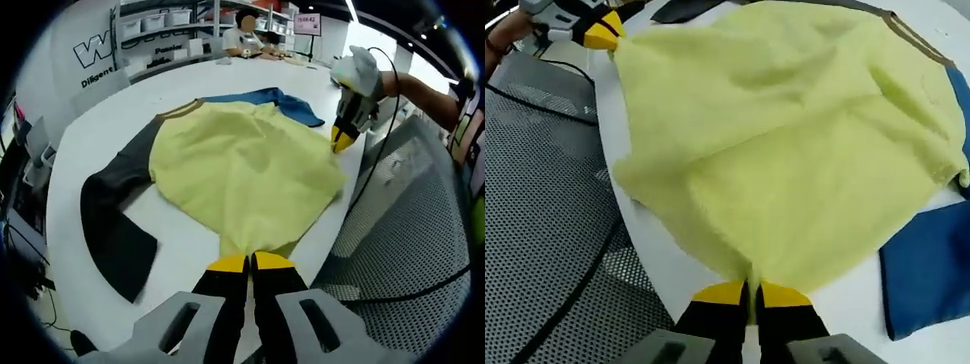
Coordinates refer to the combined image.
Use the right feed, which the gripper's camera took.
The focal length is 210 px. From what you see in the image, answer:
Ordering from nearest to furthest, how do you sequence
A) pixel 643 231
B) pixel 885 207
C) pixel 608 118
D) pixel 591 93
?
pixel 885 207 < pixel 643 231 < pixel 608 118 < pixel 591 93

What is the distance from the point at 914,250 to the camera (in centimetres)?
9.4

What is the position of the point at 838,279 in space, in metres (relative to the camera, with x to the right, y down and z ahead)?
(0.065, 0.058, 0.103)

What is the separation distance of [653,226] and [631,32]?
0.343 m

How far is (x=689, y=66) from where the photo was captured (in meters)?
0.163

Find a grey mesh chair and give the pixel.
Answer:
(526, 236)

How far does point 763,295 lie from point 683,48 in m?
0.202

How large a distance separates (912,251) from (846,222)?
5.8cm

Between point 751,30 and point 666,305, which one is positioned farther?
point 751,30

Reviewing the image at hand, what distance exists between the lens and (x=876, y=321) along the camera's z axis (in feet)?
0.285

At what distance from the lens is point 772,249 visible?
0.379 ft

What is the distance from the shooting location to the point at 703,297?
0.086 metres

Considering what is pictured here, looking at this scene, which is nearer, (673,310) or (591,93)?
(673,310)

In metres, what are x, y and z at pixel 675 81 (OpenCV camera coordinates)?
(-0.046, -0.085, 0.161)

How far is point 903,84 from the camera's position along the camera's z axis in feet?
0.375

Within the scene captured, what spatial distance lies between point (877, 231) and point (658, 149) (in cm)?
15.3

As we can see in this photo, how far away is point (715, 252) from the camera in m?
0.123

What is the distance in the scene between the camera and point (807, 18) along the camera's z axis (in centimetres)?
17.9
